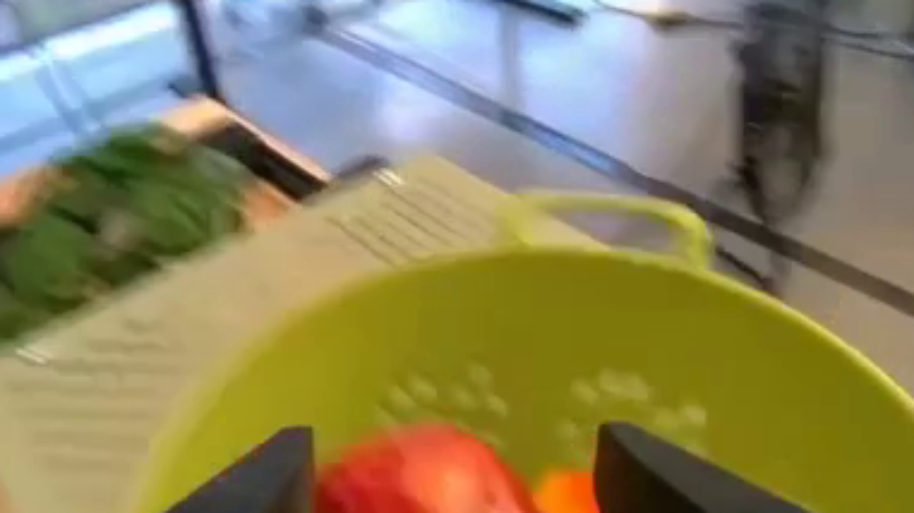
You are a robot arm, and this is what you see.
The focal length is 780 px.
With the gripper as reference, the green colander sits to the right.
